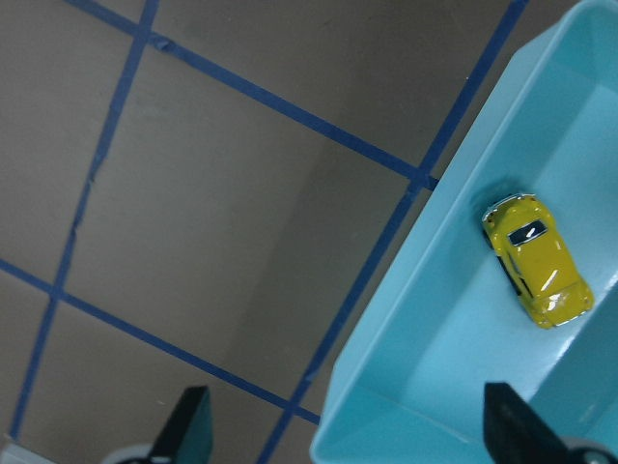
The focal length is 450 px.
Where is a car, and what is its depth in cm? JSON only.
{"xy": [526, 242], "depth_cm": 31.6}
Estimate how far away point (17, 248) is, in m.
0.407
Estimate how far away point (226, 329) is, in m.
0.404
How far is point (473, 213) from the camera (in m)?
0.349
